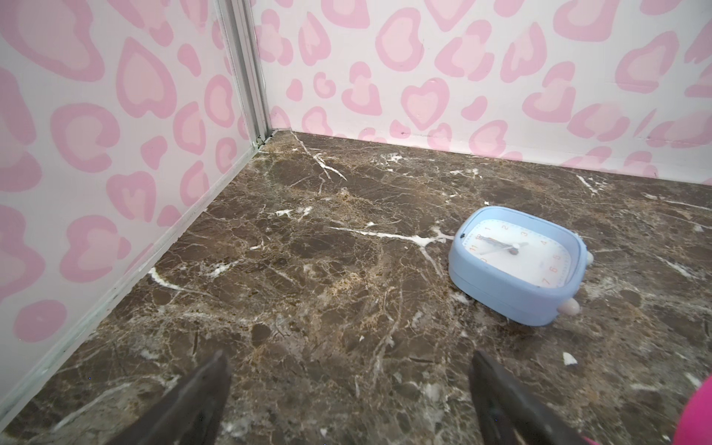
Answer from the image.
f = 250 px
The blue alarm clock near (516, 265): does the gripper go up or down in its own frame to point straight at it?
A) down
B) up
A

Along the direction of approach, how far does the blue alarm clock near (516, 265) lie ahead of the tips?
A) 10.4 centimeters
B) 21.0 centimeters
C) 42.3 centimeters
A

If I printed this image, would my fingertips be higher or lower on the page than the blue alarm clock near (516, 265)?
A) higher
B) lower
B

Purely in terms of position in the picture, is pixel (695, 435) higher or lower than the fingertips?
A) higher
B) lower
B

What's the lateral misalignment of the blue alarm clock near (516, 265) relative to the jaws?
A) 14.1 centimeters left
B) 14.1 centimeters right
B

